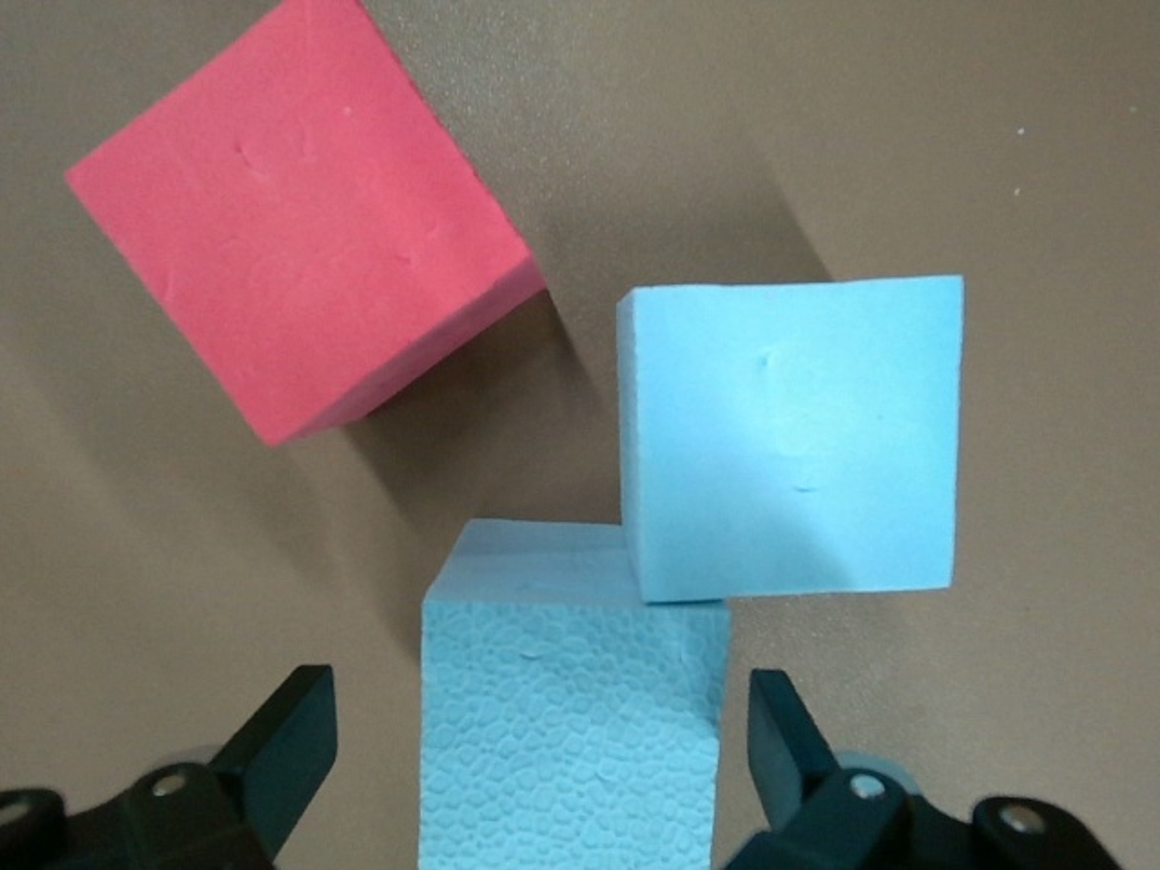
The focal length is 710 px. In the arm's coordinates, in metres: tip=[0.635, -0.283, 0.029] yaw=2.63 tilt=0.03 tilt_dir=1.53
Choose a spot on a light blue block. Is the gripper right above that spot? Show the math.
Light blue block: pixel (573, 693)
Going straight down, the gripper lands at: (541, 708)
Offset right in the picture ≈ 0.007 m
Offset up in the picture ≈ 0.016 m
Picture right, in the arm's axes = (cos(yaw), sin(yaw)) = (cos(2.63), sin(2.63)) = (-0.872, 0.490)
Picture up, in the arm's axes = (-sin(yaw), cos(yaw)) = (-0.490, -0.872)
Move = offset right × picture right + offset up × picture up = 0.007 × (-0.872, 0.490) + 0.016 × (-0.490, -0.872) = (-0.014, -0.011) m
New position = tip + move = (0.635, -0.283) + (-0.014, -0.011) = (0.621, -0.294) m
Distance to move = √((-0.014)² + (-0.011)²) = 0.018 m
Lined up (within 0.02 m)? 0.018 < 0.02, so yes
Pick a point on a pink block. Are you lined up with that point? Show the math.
Pink block: pixel (292, 200)
Going straight down, the gripper lands at: (541, 708)
Offset right in the picture ≈ -0.041 m
Offset up in the picture ≈ 0.110 m
Picture right, in the arm's axes = (cos(yaw), sin(yaw)) = (cos(2.63), sin(2.63)) = (-0.872, 0.490)
Picture up, in the arm's axes = (-sin(yaw), cos(yaw)) = (-0.490, -0.872)
Move = offset right × picture right + offset up × picture up = -0.041 × (-0.872, 0.490) + 0.110 × (-0.490, -0.872) = (-0.018, -0.116) m
New position = tip + move = (0.635, -0.283) + (-0.018, -0.116) = (0.617, -0.399) m
Distance to move = √((-0.018)² + (-0.116)²) = 0.117 m
Lined up (within 0.02 m)? 0.117 ≥ 0.02, so no
